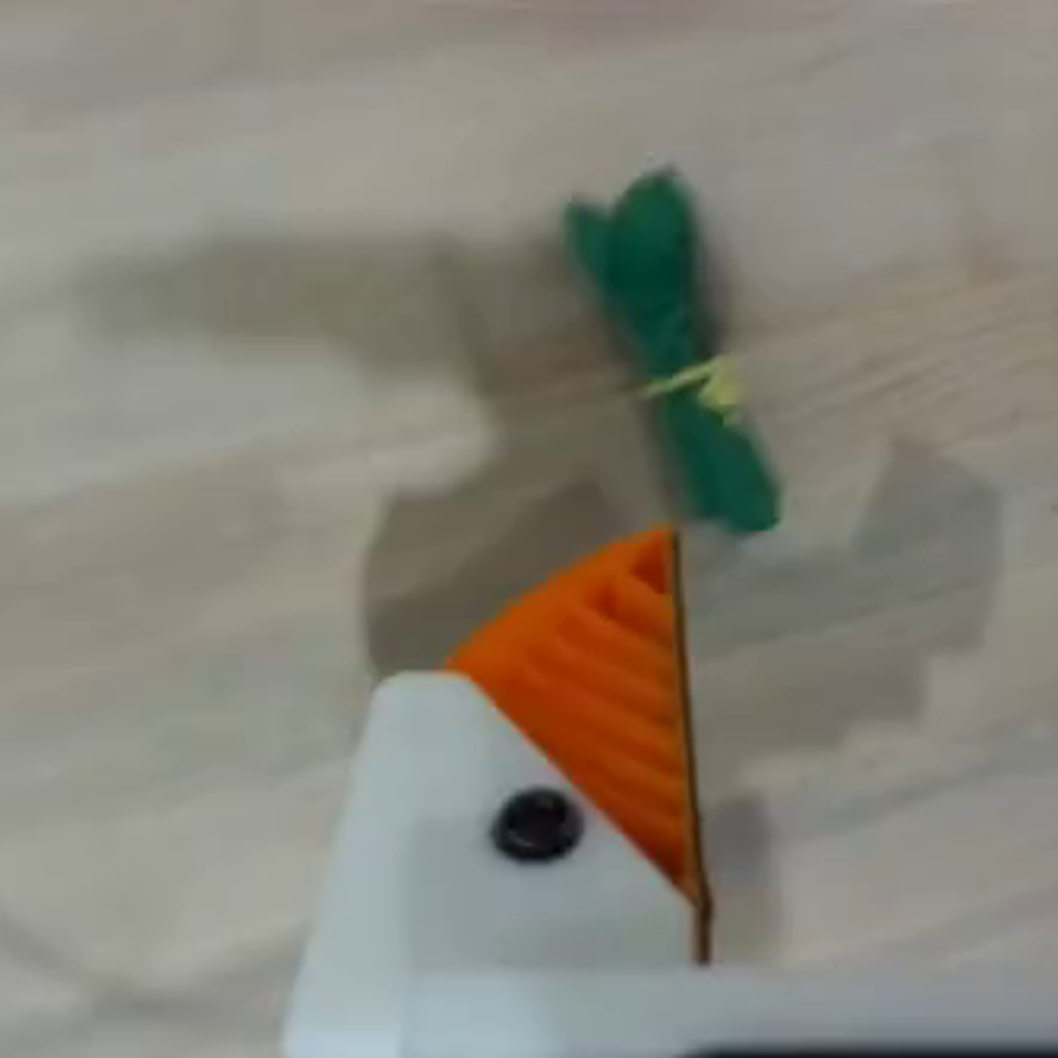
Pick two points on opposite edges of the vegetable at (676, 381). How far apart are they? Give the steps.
Real size ≈ 9.8 cm
Opposite edges: (620, 194), (721, 527)
Apparent size = sqrt((721 - 620)^2 + (527 - 194)^2) = 348 px
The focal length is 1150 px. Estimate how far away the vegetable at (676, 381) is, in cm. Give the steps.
Depth = focal length * real size / apparent size = 1150 * 9.8 / 348 = 32.4 cm
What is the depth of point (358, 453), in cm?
31.7
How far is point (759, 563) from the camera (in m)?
0.345
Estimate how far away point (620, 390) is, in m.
0.332
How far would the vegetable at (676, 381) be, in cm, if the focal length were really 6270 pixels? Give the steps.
Depth = focal length * real size / apparent size = 6270 * 9.8 / 348 = 176.6 cm
